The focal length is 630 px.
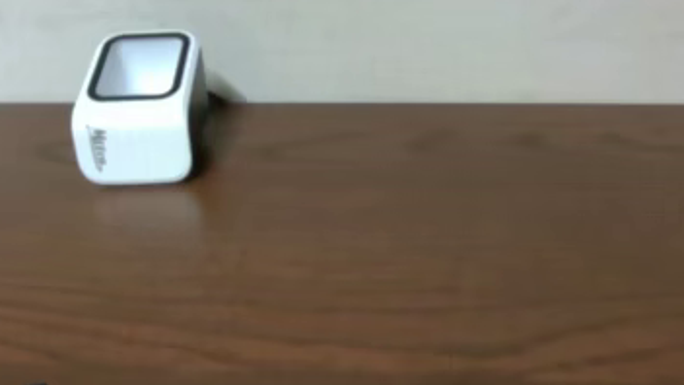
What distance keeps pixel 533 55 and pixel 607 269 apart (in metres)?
0.259

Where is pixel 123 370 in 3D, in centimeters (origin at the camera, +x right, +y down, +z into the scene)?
(-11.4, 9.3, 33.2)

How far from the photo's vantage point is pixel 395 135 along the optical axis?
1.811 ft

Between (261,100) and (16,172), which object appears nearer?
(16,172)

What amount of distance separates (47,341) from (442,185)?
28.3 cm

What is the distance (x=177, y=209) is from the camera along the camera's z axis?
1.522 feet

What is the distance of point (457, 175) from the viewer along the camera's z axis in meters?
0.487

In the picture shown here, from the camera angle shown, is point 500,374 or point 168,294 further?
point 168,294

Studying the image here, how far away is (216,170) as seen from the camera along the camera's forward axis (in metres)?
0.513

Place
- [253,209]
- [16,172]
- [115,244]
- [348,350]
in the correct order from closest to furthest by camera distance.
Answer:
[348,350] < [115,244] < [253,209] < [16,172]

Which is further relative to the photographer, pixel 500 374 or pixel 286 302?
pixel 286 302

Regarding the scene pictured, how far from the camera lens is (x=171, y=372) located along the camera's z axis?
1.080 ft

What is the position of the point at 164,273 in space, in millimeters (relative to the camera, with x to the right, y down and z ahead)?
(-112, 51, 401)

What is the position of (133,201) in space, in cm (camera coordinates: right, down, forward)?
(-15.6, 0.7, 47.7)

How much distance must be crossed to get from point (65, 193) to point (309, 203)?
191mm

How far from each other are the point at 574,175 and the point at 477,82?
0.155 meters

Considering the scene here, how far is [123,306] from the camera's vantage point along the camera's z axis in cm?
37.5

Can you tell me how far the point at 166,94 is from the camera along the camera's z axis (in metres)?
0.478

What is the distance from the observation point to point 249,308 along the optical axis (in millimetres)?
369

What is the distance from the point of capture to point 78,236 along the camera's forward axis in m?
0.440

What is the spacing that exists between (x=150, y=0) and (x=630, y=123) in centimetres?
45.0

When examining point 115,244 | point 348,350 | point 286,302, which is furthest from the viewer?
point 115,244

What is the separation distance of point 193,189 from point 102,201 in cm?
6.7
